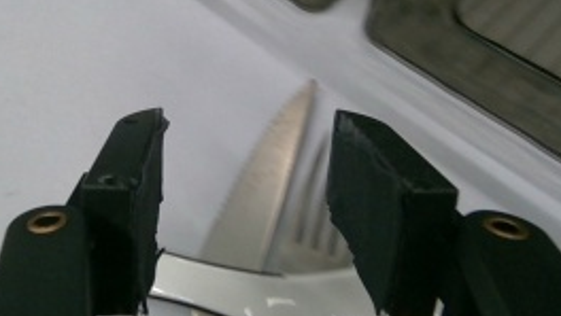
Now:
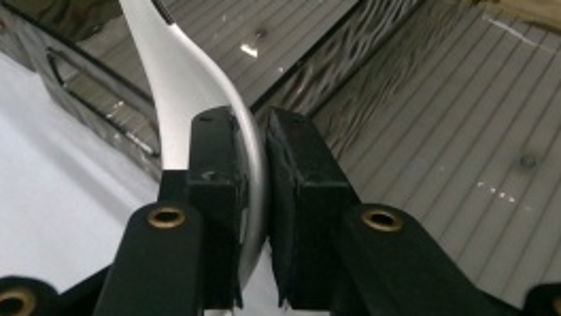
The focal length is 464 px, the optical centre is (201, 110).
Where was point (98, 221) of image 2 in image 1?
[185, 5]
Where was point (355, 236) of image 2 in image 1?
on the gripper
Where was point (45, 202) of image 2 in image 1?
out of view
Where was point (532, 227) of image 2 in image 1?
out of view
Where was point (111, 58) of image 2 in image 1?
out of view
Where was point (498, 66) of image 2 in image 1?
out of view
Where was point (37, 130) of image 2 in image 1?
out of view
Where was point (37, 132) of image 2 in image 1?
out of view
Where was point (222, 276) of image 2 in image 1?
on the gripper
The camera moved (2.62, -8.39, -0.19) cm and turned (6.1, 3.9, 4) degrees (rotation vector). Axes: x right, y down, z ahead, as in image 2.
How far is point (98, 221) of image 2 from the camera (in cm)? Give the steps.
Same point in image 1: (185, 5)
Lens distortion: small
Without the rotation = (185, 5) rotated by (-6.1, -3.9, -4) degrees = (148, 58)
Parallax in y = 58 - 221 = -163 px
Pixels from centre = 58 - 110 = -52 px
Depth = (focal length · move down - pixels from centre · move ahead) / parallax = (464 · (-8.39) - (-52) · (-0.19)) / (-163) = (-3892.96 - 9.88) / (-163) = -3902.84 / (-163) = 23.9 cm
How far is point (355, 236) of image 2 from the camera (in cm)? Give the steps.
Same point in image 1: it moves with the camera, so can't triangulate
Estimated depth ≈ 6.5 cm
